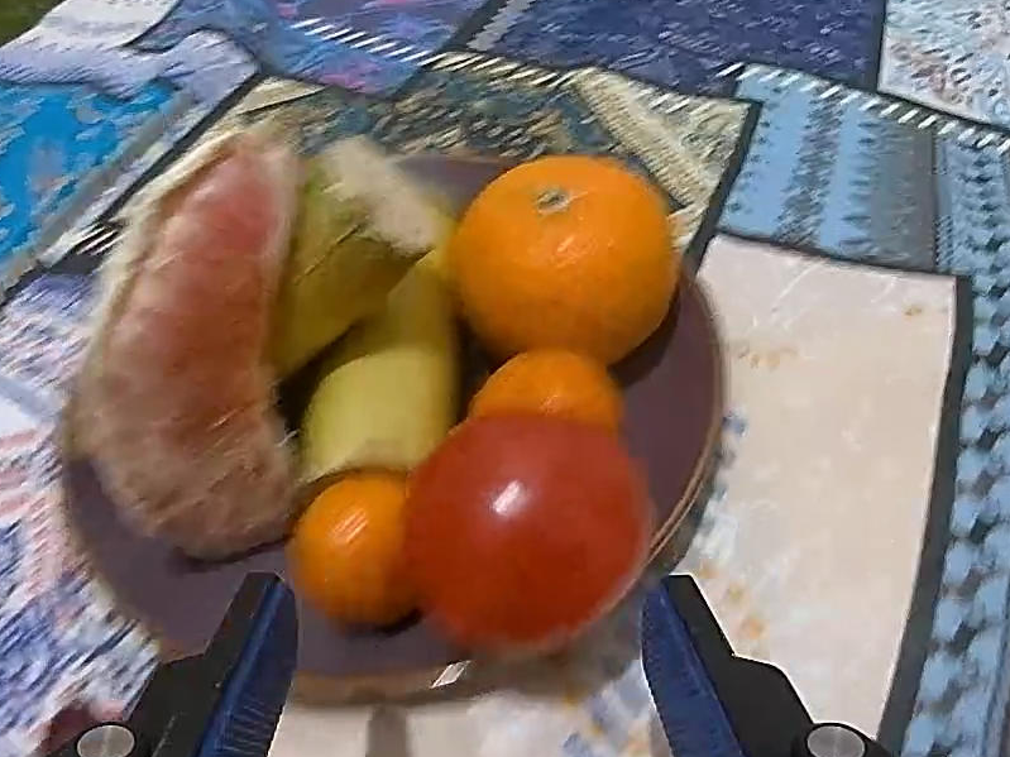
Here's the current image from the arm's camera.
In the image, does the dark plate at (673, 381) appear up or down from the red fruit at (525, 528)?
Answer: up
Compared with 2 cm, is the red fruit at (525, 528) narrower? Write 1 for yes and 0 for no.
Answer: 0
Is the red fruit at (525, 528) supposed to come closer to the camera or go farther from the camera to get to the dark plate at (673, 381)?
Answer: farther
